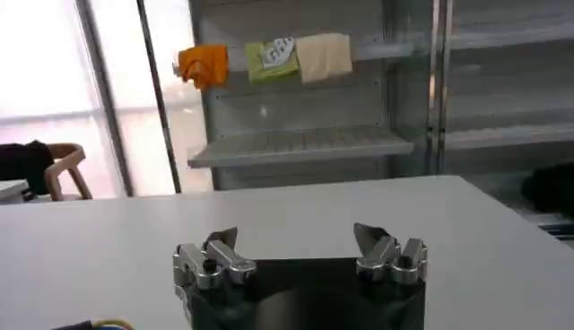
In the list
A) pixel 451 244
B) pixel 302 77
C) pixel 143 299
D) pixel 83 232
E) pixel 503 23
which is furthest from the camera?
pixel 503 23

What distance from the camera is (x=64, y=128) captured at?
74.17 inches

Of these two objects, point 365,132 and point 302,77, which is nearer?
point 302,77

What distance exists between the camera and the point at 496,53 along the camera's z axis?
1.354 meters

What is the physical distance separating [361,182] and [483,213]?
9.17 inches

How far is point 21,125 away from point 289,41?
1.930 metres

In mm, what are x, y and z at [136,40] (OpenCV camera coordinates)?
(-866, -731, 1658)

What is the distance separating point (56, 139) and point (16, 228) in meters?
1.705

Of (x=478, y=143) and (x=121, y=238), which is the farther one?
(x=478, y=143)

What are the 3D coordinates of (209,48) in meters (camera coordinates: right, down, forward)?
(-0.298, -0.447, 1.086)

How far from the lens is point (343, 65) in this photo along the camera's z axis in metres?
1.068

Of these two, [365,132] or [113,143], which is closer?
[365,132]

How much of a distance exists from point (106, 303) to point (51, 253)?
20.8 centimetres

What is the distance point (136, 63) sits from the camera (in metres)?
1.697

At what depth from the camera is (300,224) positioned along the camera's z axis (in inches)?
18.99

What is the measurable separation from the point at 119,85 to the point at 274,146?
3.726 feet

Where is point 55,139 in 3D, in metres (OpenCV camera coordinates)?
(-1.536, -0.204, 1.916)

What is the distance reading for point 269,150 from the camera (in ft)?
4.057

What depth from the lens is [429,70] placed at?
972 mm

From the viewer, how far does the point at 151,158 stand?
186.3cm

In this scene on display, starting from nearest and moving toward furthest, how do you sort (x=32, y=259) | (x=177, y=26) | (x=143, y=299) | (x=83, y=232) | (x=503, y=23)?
(x=143, y=299)
(x=32, y=259)
(x=83, y=232)
(x=503, y=23)
(x=177, y=26)

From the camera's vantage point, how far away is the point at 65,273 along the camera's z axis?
15.94 inches

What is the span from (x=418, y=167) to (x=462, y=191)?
636 mm
